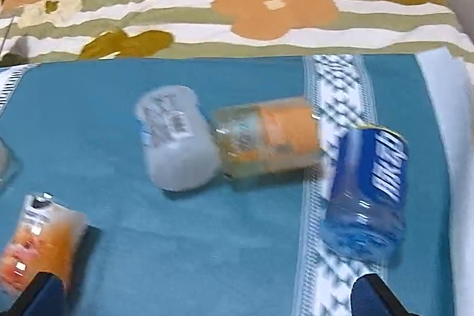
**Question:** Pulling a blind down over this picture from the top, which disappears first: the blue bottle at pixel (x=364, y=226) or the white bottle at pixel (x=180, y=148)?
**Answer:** the white bottle

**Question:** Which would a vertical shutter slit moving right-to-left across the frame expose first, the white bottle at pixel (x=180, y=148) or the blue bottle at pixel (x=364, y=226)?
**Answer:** the blue bottle

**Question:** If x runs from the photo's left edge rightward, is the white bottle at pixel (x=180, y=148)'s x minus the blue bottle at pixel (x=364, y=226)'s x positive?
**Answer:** no

